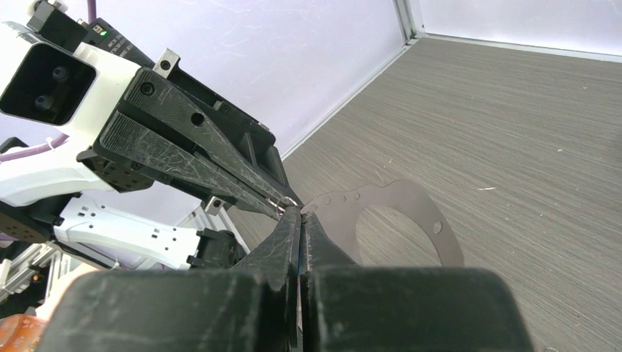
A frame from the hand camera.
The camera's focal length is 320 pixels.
Input: Which is nearer to us in this shot, the spot at pixel (x=532, y=138) or the spot at pixel (x=476, y=20)?
Output: The spot at pixel (x=532, y=138).
Input: Which is nearer to us in this shot, the spot at pixel (x=100, y=100) or the spot at pixel (x=570, y=91)?
Output: The spot at pixel (x=100, y=100).
Input: Which is nearer to us in this shot, the spot at pixel (x=294, y=225) or the spot at pixel (x=571, y=226)?
Output: The spot at pixel (x=294, y=225).
Input: Guess how far the spot at pixel (x=61, y=130) is from the lens.
Output: 7.4 in.
